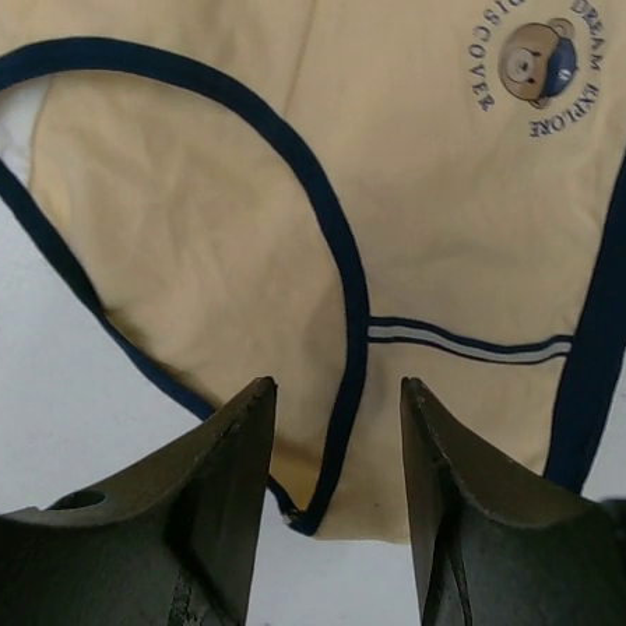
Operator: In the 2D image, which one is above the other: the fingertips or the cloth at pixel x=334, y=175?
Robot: the cloth at pixel x=334, y=175
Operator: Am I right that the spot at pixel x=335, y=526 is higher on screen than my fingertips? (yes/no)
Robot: no
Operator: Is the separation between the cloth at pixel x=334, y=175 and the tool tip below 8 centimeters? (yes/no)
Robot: yes
